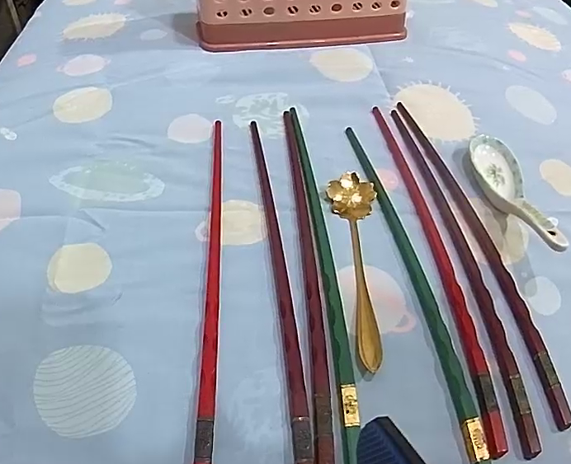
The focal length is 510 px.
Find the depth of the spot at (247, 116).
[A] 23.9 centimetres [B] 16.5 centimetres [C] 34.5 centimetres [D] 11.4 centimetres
C
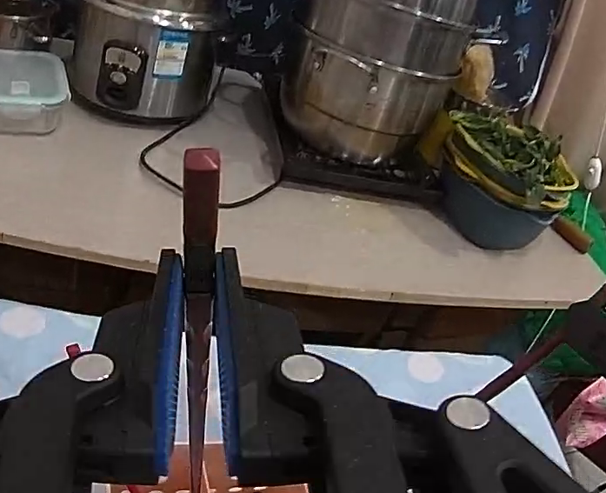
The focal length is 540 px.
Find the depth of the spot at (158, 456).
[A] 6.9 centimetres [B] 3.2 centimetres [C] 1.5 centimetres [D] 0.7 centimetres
A
